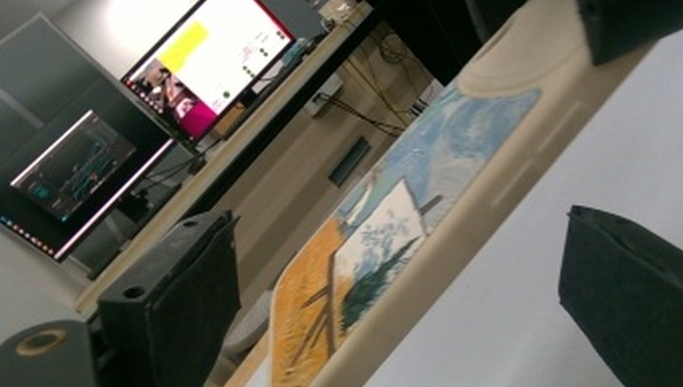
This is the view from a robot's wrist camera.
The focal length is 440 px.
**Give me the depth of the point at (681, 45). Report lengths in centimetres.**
30.4 cm

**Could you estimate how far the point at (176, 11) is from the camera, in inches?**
140.7 in

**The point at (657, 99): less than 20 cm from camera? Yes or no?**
no

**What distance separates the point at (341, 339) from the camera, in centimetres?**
11.0 cm

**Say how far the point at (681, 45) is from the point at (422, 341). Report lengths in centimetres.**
27.9 cm

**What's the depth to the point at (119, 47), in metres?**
3.400 m

